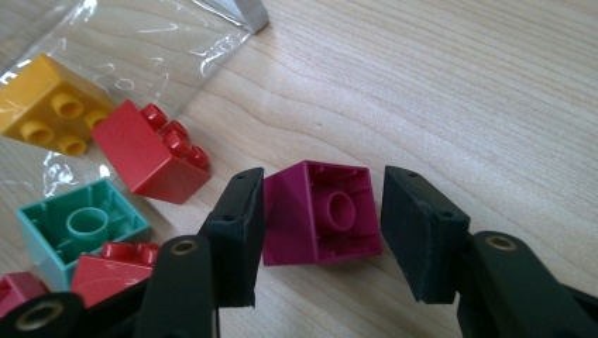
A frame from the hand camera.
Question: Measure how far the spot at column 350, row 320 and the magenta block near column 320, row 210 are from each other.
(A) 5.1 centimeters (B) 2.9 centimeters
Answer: A

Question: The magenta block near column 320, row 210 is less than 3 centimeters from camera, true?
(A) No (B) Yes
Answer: A

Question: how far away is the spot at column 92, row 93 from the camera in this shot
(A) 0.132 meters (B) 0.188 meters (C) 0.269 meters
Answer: A

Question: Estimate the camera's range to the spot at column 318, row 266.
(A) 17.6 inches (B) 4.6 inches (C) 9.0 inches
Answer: B

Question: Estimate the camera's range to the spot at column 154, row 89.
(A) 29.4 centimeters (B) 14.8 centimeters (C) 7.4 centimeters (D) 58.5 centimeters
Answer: B

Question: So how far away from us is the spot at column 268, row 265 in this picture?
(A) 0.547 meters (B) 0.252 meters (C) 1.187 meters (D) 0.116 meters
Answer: D

